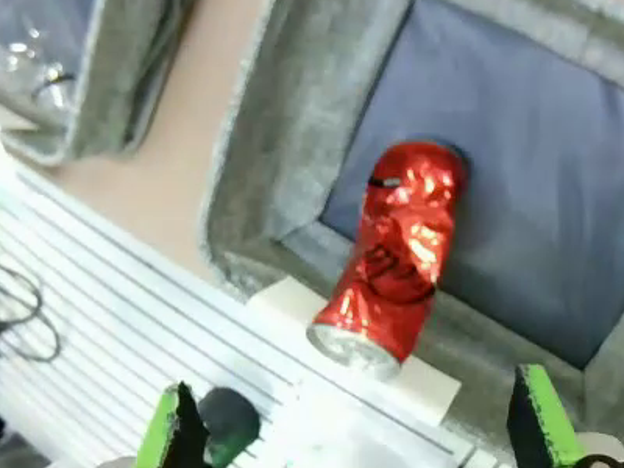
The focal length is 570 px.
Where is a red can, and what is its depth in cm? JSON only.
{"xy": [370, 323], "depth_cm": 29.8}
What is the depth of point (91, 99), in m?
0.336
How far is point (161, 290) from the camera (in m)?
0.635
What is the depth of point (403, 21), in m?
0.324
